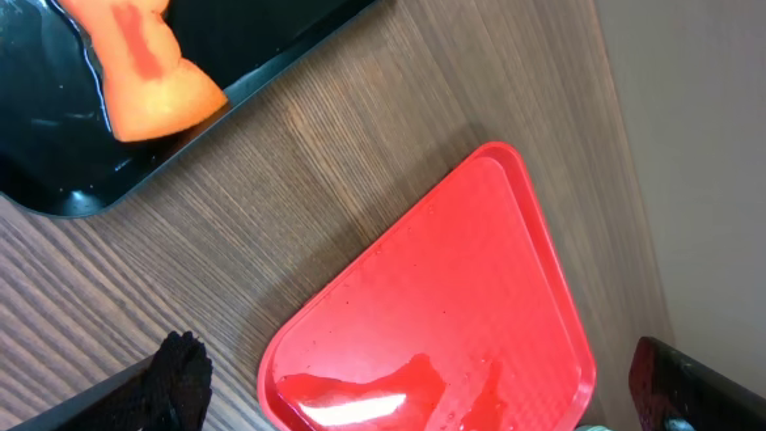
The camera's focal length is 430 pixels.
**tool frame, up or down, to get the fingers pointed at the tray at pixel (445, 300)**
Down

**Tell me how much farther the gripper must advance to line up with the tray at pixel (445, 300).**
9.5 inches

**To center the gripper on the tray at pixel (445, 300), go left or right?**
Right

